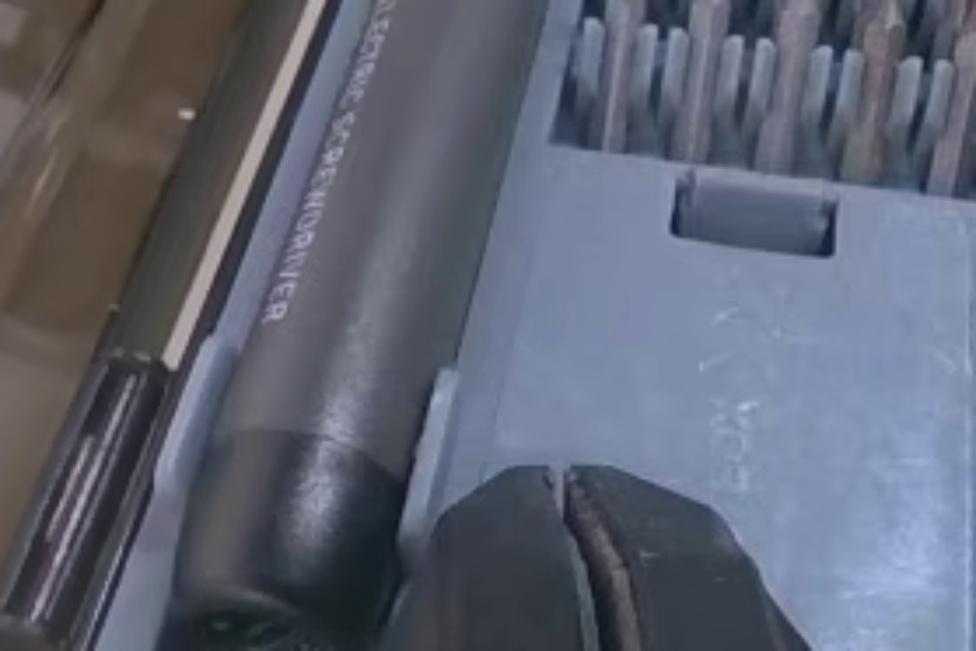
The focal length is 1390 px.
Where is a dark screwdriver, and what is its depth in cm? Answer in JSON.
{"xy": [383, 159], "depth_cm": 12.1}
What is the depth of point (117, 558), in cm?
10.6
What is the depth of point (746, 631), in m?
0.07
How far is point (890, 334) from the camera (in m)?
0.12
